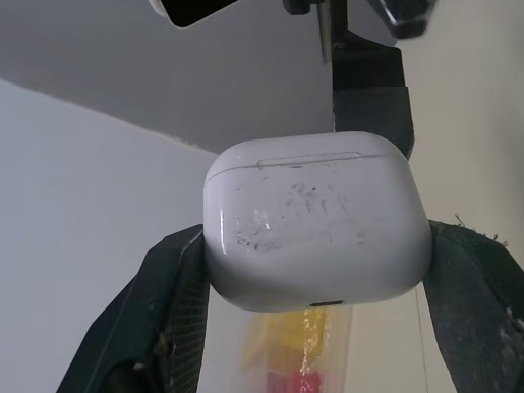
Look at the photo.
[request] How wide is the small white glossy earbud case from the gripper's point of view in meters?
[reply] Somewhere near 0.051 metres.
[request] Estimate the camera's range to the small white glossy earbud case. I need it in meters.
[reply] It's about 0.088 metres away.
